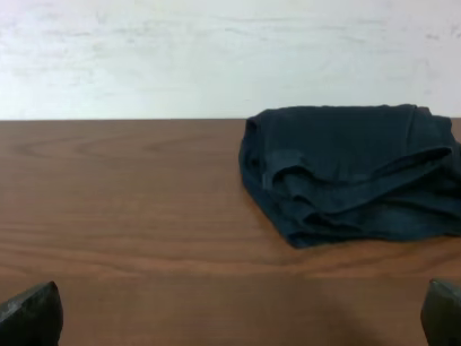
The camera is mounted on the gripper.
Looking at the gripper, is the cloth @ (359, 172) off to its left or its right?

right

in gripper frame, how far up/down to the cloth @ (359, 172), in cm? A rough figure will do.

down by 9

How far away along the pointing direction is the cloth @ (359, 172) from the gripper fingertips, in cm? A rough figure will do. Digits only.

29

